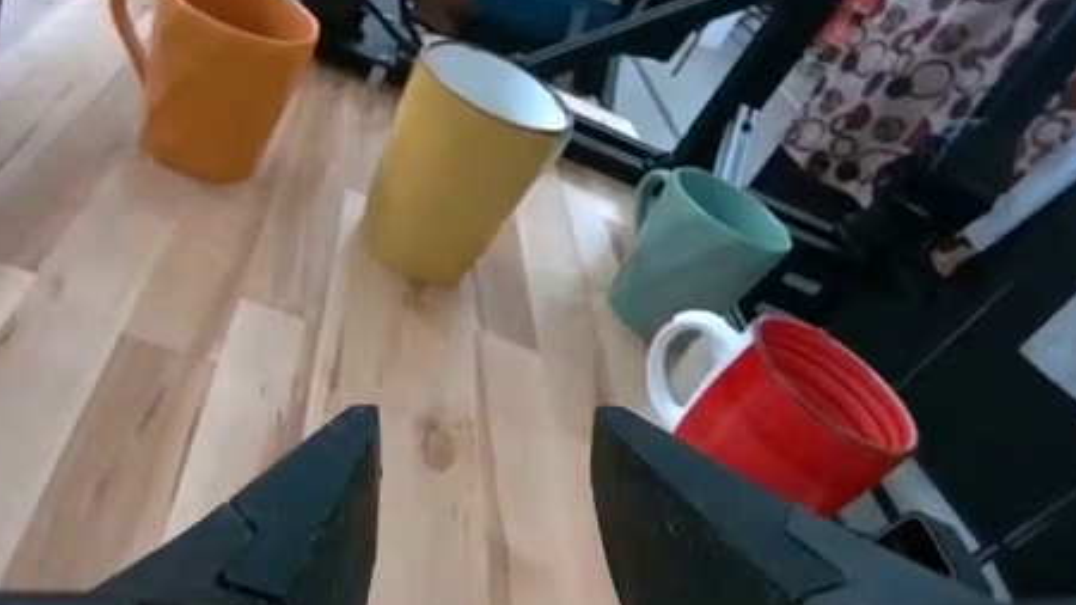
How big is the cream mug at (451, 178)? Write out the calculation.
Actual size ≈ 14.1 cm
Opposite edges: (403, 276), (510, 62)
Size in the image = sqrt((510 - 403)^2 + (276 - 62)^2) = 239 px
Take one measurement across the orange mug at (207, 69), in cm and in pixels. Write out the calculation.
Actual size ≈ 11.7 cm
Opposite edges: (113, 22), (286, 109)
Size in the image = sqrt((286 - 113)^2 + (109 - 22)^2) = 194 px
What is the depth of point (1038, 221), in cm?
225.0
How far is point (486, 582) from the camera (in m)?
0.324
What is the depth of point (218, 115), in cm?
42.8
